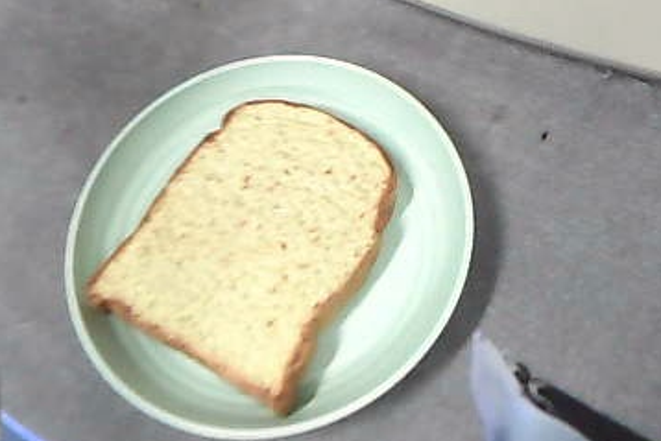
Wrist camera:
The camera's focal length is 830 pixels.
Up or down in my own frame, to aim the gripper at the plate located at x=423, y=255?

The gripper should go down.

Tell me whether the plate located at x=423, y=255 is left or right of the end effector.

I'd say right.

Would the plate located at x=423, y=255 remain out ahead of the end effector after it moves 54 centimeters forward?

No.

